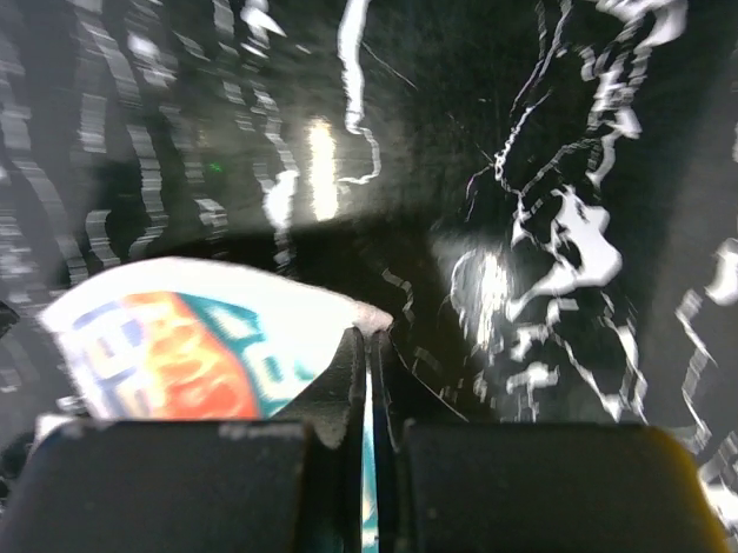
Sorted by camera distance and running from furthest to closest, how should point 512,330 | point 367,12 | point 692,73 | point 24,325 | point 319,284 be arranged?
point 24,325 > point 319,284 > point 512,330 > point 367,12 > point 692,73

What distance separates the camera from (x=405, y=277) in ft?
0.665

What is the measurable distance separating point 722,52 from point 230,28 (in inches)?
6.68

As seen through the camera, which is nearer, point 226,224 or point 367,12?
point 367,12

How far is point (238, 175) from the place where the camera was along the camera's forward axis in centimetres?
20.7

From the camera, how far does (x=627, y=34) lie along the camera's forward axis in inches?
5.64

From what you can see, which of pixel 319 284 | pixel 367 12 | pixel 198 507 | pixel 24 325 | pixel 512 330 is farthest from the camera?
pixel 24 325

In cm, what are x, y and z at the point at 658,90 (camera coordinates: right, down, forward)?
(9.4, -6.0, 14.7)

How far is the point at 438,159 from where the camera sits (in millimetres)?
177

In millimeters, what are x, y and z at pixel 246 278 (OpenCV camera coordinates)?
(-58, 1, 221)

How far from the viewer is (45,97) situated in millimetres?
221

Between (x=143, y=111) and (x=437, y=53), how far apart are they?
0.134 m

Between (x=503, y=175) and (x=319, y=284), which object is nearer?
(x=503, y=175)

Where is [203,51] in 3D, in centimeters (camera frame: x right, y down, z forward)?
(-6.8, -9.2, 18.8)

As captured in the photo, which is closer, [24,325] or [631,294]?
[631,294]

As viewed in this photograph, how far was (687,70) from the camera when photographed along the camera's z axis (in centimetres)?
14.2

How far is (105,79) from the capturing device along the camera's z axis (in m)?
0.207

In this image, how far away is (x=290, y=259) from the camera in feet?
0.712

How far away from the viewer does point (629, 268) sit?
0.172 m

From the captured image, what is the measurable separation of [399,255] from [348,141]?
5.2cm

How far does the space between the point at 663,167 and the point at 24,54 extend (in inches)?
10.85

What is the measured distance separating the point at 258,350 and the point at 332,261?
61 millimetres

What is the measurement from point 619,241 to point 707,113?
0.160 ft
